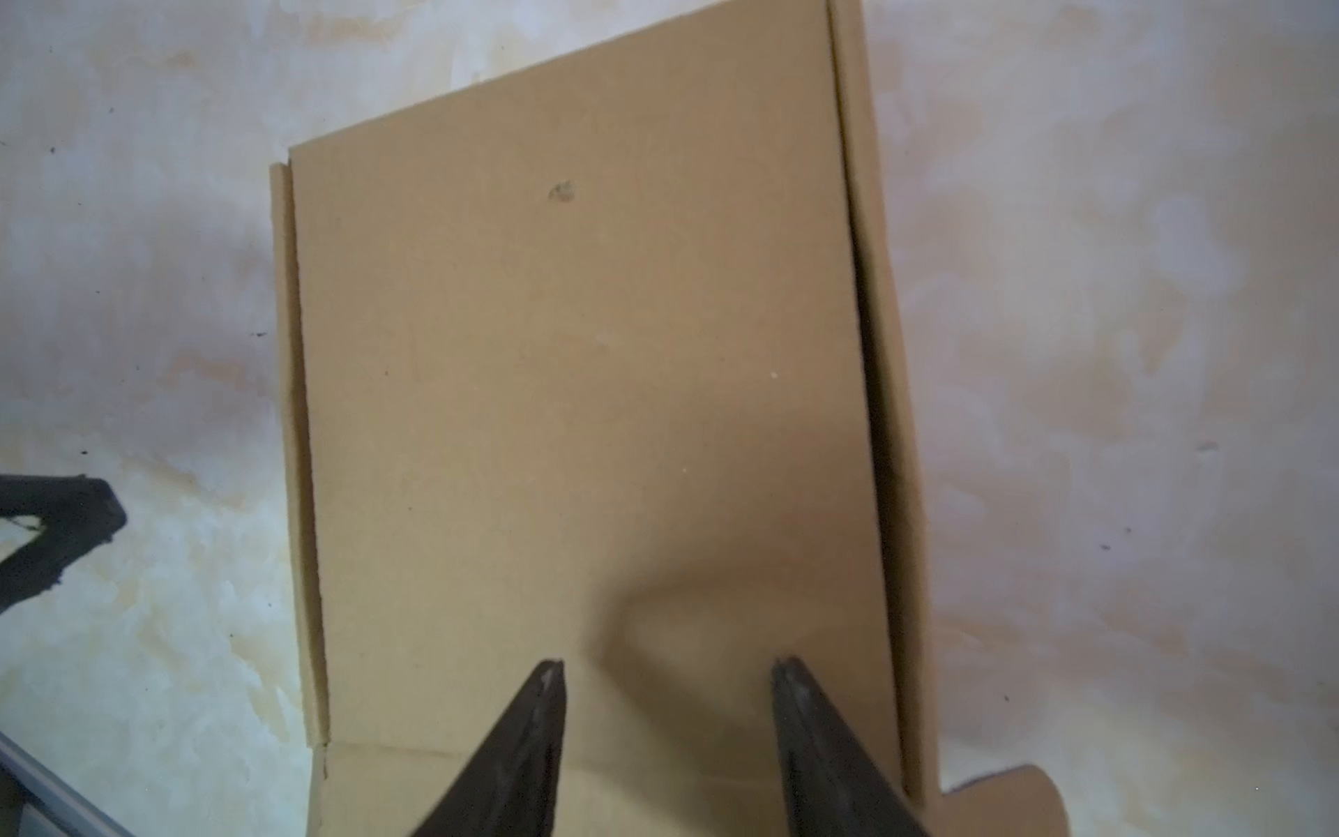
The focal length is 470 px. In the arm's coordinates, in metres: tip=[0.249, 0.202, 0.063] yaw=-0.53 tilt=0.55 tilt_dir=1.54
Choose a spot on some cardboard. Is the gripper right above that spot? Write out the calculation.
Cardboard: pixel (579, 363)
Where the gripper would land: (671, 667)
Offset right in the picture ≈ -0.022 m
Offset up in the picture ≈ 0.063 m
Picture right, in the arm's axes = (cos(yaw), sin(yaw)) = (cos(-0.53), sin(-0.53)) = (0.863, -0.506)
Picture up, in the arm's axes = (-sin(yaw), cos(yaw)) = (0.506, 0.863)
Move = offset right * picture right + offset up * picture up = -0.022 * (0.863, -0.506) + 0.063 * (0.506, 0.863) = (0.013, 0.066) m
Target = tip + move = (0.249, 0.202) + (0.013, 0.066) = (0.262, 0.268) m
Length of the move = sqrt(0.013^2 + 0.066^2) = 0.067 m
Lined up (within 0.02 m)? 0.067 >= 0.02, so no
